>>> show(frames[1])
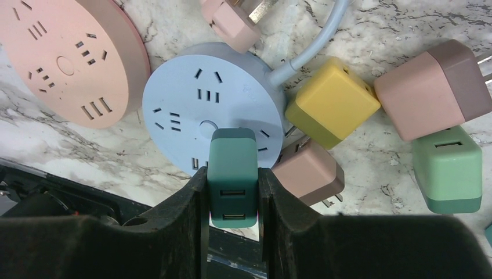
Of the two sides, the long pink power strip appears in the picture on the left.
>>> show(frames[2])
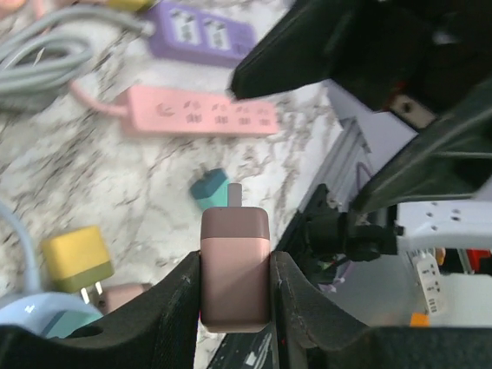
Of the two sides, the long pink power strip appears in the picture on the left.
